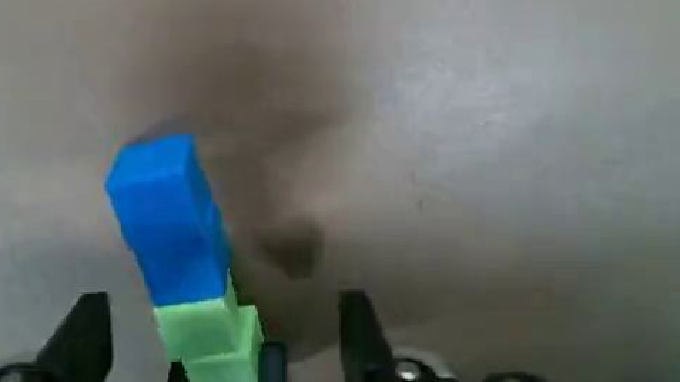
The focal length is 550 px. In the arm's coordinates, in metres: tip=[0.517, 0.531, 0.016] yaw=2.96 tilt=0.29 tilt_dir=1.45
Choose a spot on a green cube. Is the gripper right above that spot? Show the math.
Green cube: pixel (214, 351)
Where the gripper would land: (229, 306)
Error right in the picture ≈ -0.003 m
Error up in the picture ≈ 0.005 m (as if seen from straight overhead; perspective puts the point's pixel below the landing spot)
Picture right, in the arm's axes = (cos(yaw), sin(yaw)) = (cos(2.96), sin(2.96)) = (-0.984, 0.181)
Picture up, in the arm's axes = (-sin(yaw), cos(yaw)) = (-0.181, -0.984)
Move = error right * picture right + error up * picture up = -0.003 * (-0.984, 0.181) + 0.005 * (-0.181, -0.984) = (0.002, -0.005) m
Target = tip + move = (0.517, 0.531) + (0.002, -0.005) = (0.519, 0.526) m
Distance to move = sqrt(0.002^2 + (-0.005)^2) = 0.005 m
Lined up (within 0.02 m)? 0.005 < 0.02, so yes
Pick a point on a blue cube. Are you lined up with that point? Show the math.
Blue cube: pixel (170, 220)
Where the gripper would land: (229, 306)
Error right in the picture ≈ -0.012 m
Error up in the picture ≈ 0.042 m
Picture right, in the arm's axes = (cos(yaw), sin(yaw)) = (cos(2.96), sin(2.96)) = (-0.984, 0.181)
Picture up, in the arm's axes = (-sin(yaw), cos(yaw)) = (-0.181, -0.984)
Move = error right * picture right + error up * picture up = -0.012 * (-0.984, 0.181) + 0.042 * (-0.181, -0.984) = (0.004, -0.044) m
Target = tip + move = (0.517, 0.531) + (0.004, -0.044) = (0.521, 0.487) m
Distance to move = sqrt(0.004^2 + (-0.044)^2) = 0.044 m
Lined up (within 0.02 m)? 0.044 >= 0.02, so no
